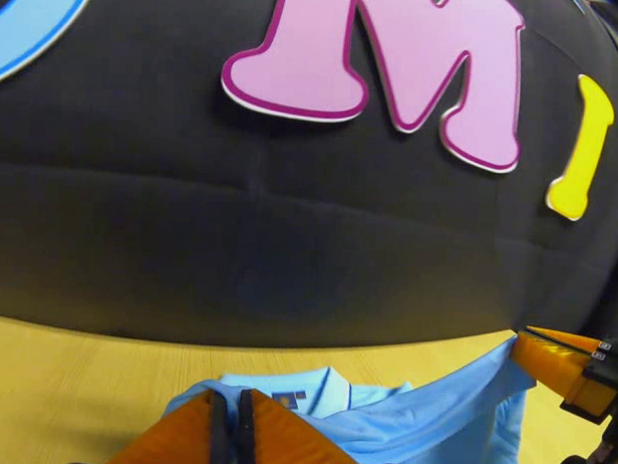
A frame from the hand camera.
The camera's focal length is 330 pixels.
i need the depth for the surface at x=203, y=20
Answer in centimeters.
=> ~17.3 cm
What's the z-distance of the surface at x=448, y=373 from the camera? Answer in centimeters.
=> ~42.7 cm
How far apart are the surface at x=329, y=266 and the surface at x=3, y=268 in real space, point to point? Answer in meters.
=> ~0.344 m
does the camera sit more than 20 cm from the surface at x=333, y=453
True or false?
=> False
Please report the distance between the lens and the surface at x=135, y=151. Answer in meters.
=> ~0.208 m
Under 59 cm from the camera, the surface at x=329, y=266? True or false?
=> True
